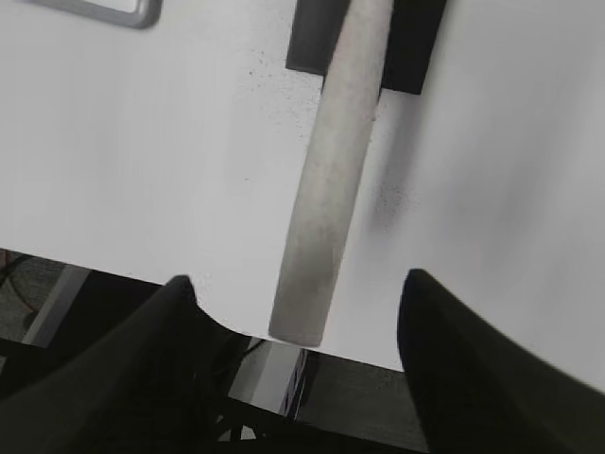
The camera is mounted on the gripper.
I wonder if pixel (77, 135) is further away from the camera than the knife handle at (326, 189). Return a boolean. True
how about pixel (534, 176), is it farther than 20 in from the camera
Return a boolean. False
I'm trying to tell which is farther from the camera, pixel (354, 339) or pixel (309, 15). Pixel (354, 339).
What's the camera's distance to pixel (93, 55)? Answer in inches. Roughly 11 in.
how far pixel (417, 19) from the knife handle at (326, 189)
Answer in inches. Roughly 6 in.
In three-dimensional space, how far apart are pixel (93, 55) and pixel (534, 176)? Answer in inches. Roughly 11 in.
